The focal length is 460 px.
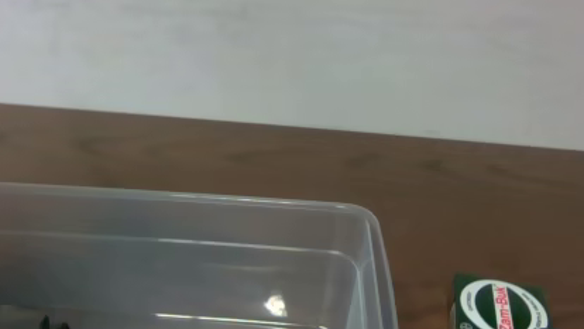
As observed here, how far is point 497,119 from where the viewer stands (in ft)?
1.84

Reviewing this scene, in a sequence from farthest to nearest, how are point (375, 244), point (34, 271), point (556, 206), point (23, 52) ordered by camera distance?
point (23, 52), point (556, 206), point (34, 271), point (375, 244)

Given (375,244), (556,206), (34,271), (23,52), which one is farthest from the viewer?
(23,52)

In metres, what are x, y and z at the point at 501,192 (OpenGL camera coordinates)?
(0.220, -0.030, -0.474)

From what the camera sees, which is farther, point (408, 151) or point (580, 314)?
point (408, 151)

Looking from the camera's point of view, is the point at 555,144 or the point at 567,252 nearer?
the point at 567,252

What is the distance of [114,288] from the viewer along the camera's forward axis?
1.002ft

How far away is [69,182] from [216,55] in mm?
234

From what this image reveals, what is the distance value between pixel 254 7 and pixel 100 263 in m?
0.36

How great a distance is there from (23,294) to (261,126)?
1.189 feet

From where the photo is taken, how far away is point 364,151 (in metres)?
0.55

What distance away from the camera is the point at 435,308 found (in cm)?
32.8

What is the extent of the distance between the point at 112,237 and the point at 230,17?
1.166ft

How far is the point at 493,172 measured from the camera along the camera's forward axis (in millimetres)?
512

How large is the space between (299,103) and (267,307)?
0.34 meters

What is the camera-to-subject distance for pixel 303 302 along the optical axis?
0.30 meters

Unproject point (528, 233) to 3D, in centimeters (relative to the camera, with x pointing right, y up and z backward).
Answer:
(21.7, -6.4, -41.1)

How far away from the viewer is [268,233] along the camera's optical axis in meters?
0.28

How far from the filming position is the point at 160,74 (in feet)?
2.00

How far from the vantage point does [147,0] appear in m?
0.57

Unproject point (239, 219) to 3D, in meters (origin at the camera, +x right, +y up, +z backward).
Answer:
(-0.032, -0.033, -0.274)

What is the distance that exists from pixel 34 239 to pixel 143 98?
1.217 feet

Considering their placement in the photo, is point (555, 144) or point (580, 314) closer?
point (580, 314)
